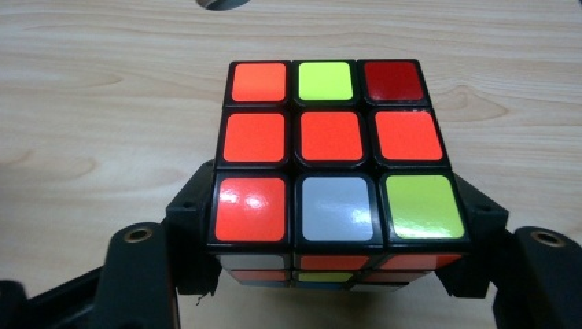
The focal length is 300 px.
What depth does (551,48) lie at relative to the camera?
178 mm

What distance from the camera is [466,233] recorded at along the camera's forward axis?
61 mm

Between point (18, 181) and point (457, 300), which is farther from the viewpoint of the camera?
point (18, 181)

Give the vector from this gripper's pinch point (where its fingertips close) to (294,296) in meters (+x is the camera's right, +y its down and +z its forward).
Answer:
(-0.007, 0.046, 0.006)

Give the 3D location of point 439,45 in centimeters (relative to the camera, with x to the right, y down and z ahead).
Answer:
(9.4, -7.5, 18.7)

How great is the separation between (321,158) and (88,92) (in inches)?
7.34

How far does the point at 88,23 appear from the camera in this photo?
9.02 inches

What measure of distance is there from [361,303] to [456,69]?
0.474 ft

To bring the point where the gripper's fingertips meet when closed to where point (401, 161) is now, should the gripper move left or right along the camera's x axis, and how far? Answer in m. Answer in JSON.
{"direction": "right", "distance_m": 0.017}

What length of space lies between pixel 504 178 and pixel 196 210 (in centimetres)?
13.9

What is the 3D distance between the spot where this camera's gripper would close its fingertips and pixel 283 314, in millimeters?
53

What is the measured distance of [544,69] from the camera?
0.170m

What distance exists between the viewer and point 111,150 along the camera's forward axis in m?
0.163

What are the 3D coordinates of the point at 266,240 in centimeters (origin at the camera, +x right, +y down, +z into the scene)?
(-0.5, 1.6, 6.2)

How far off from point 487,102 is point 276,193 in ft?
0.495

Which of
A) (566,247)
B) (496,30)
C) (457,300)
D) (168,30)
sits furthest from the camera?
(168,30)

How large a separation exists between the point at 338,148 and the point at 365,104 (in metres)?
0.016

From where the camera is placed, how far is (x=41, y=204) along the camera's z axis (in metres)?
0.149

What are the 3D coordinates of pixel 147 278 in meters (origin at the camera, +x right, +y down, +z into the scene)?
(-0.026, 0.021, 0.054)

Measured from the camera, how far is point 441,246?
61 millimetres

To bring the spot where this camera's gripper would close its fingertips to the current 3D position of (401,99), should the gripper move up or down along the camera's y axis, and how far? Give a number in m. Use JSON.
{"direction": "up", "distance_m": 0.023}

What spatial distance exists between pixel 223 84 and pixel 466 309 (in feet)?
0.545

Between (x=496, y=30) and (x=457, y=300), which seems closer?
(x=457, y=300)

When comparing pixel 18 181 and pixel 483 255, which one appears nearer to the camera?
pixel 483 255

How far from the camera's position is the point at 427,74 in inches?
6.90

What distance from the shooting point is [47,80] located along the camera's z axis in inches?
7.80

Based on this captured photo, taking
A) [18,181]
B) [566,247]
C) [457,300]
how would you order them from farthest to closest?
[18,181] > [457,300] > [566,247]
